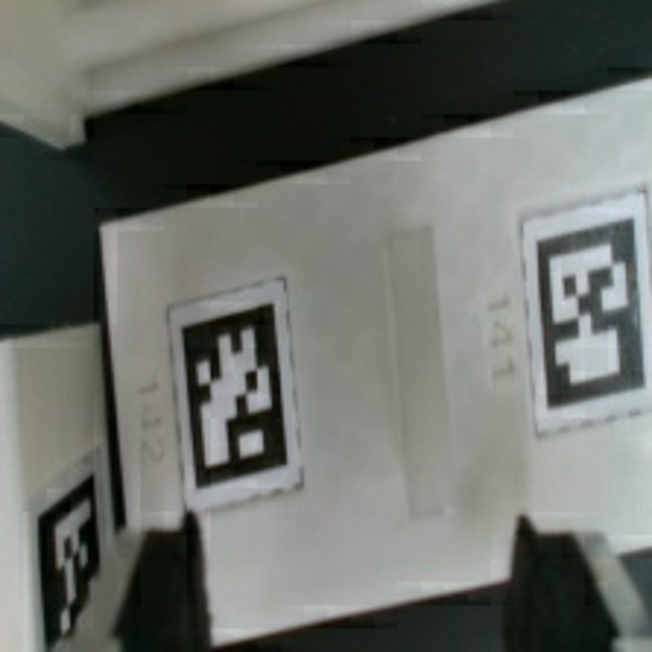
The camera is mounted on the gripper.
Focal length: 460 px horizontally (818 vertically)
Q: What's the depth to point (387, 600) in centimetres?
A: 9.9
Q: Range to point (165, 413) in centimetres?
A: 10.0
Q: depth of point (299, 179)
Give it in centimetres.
A: 9.8
